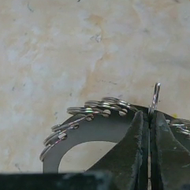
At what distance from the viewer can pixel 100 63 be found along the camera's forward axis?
304mm

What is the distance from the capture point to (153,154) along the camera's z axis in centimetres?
9.6

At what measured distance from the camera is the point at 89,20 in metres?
0.335

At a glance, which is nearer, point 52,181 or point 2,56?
point 52,181

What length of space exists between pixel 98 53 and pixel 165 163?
0.231 metres

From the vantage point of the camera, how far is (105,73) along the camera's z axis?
296mm

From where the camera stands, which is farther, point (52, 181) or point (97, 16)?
point (97, 16)

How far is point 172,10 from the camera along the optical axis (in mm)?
312

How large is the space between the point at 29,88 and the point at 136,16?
0.131m

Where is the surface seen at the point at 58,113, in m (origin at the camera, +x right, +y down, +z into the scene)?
(-0.032, 0.016, 0.289)

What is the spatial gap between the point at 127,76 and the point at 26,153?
0.111 meters

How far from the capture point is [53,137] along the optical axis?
0.153 meters

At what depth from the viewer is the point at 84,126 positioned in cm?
15.2

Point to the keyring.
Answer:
[90,113]

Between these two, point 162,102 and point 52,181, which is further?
point 162,102

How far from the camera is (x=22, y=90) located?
31.3 centimetres

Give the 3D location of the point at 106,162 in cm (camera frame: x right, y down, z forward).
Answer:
(0.3, 1.9, 9.1)
